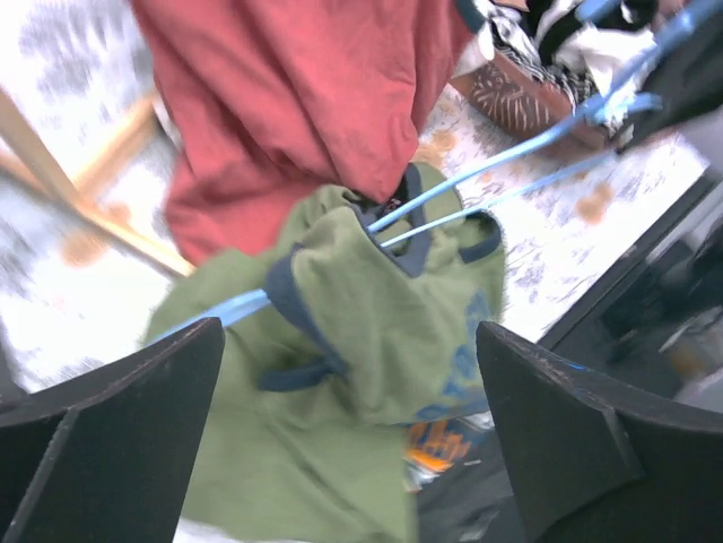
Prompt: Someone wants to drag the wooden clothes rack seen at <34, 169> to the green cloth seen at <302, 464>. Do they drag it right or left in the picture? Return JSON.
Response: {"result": "right"}

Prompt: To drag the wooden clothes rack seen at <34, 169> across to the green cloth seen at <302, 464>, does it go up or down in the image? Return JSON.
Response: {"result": "down"}

